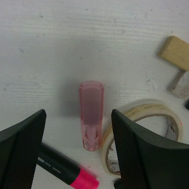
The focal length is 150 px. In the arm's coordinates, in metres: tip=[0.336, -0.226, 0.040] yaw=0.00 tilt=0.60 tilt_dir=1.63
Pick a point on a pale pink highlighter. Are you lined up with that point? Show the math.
Pale pink highlighter: pixel (90, 114)
Spot straight below the gripper: (78, 110)
Gap right in the image ≈ 0.014 m
Gap up in the image ≈ -0.001 m
Image right, in the arm's axes = (cos(yaw), sin(yaw)) = (cos(0.00), sin(0.00)) = (1.000, 0.000)
Image up, in the arm's axes = (-sin(yaw), cos(yaw)) = (0.000, 1.000)
Move = gap right × image right + gap up × image up = 0.014 × (1.000, 0.000) + (-0.001) × (0.000, 1.000) = (0.014, -0.001) m
New position = tip + move = (0.336, -0.226) + (0.014, -0.001) = (0.350, -0.227) m
Distance to move = √(0.014² + (-0.001)²) = 0.014 m
Lined up (within 0.02 m)? 0.014 < 0.02, so yes
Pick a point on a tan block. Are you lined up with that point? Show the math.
Tan block: pixel (181, 52)
Spot straight below the gripper: (78, 110)
Gap right in the image ≈ 0.100 m
Gap up in the image ≈ 0.065 m
Image right, in the arm's axes = (cos(yaw), sin(yaw)) = (cos(0.00), sin(0.00)) = (1.000, 0.000)
Image up, in the arm's axes = (-sin(yaw), cos(yaw)) = (0.000, 1.000)
Move = gap right × image right + gap up × image up = 0.100 × (1.000, 0.000) + 0.065 × (0.000, 1.000) = (0.100, 0.065) m
New position = tip + move = (0.336, -0.226) + (0.100, 0.065) = (0.436, -0.161) m
Distance to move = √(0.100² + 0.065²) = 0.119 m
Lined up (within 0.02 m)? 0.119 ≥ 0.02, so no
